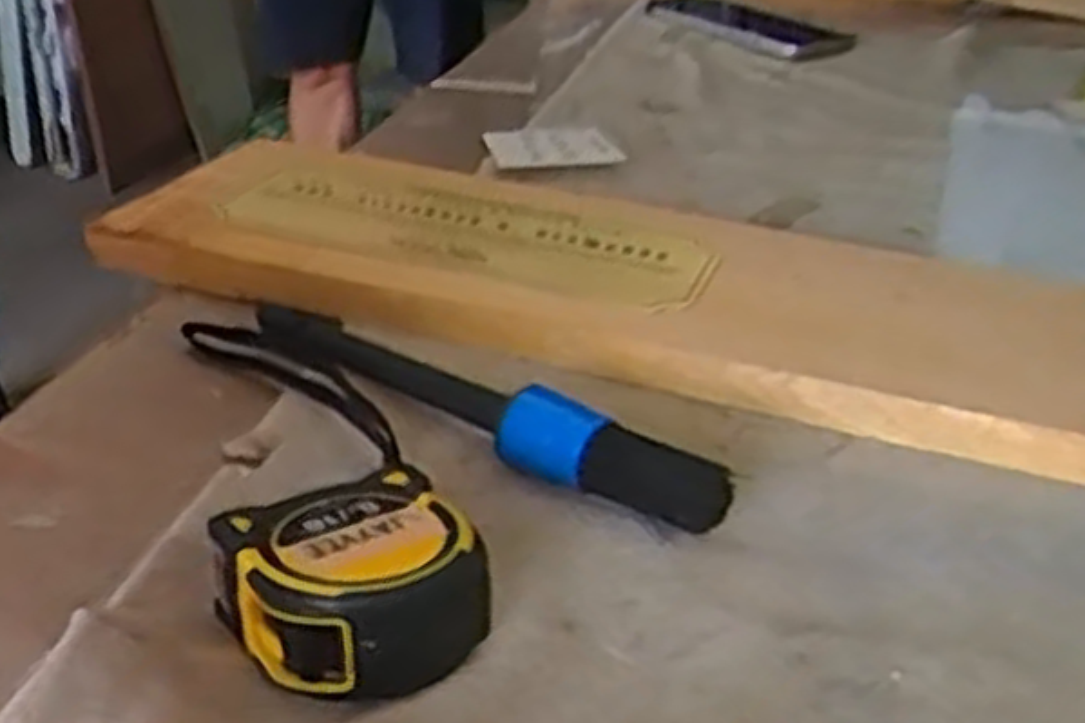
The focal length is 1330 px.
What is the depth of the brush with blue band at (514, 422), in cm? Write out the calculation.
Edges: (255, 309), (729, 512)
Actual size ≈ 18.2 cm
Size in pixels = √((729 − 255)² + (512 − 309)²) = 516 px
Distance = focal length × actual size ÷ size in pixels = 1330 × 18.2 ÷ 516 = 46.9 cm
